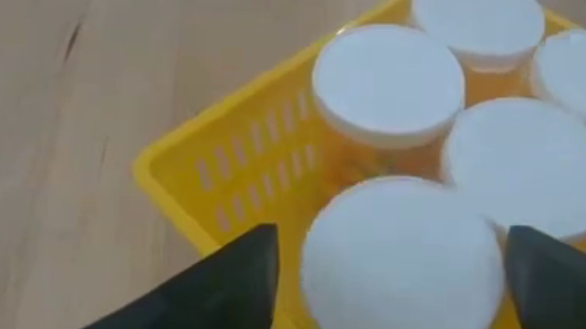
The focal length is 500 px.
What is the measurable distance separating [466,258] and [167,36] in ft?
0.669

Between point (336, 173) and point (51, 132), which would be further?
point (51, 132)

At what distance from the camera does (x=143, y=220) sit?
202mm

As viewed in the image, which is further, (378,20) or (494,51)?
(378,20)

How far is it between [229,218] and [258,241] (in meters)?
0.079

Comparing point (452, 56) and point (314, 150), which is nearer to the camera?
point (452, 56)

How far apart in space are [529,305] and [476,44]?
0.095 metres

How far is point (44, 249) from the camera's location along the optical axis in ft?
0.644

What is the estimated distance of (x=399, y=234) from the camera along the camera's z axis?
116 millimetres

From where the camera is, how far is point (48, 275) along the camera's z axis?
0.624 ft

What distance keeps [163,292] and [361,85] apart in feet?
0.300

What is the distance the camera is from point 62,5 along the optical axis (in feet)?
0.921

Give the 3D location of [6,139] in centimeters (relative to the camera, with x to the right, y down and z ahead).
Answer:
(-12.1, -1.0, 22.7)

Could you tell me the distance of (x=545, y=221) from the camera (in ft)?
0.389

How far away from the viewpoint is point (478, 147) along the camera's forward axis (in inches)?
5.21

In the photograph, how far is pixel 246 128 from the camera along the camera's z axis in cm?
16.4

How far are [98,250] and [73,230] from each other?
14 millimetres

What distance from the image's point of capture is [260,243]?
9.7 centimetres

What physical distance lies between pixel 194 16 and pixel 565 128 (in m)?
0.202

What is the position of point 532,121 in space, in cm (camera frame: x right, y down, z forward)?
(6.9, -1.2, 13.7)

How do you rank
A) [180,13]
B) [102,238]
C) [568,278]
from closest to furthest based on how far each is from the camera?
[568,278] → [102,238] → [180,13]

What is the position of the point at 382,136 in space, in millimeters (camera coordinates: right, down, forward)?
(25, -8, 138)

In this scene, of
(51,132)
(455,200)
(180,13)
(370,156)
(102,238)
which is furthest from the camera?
(180,13)
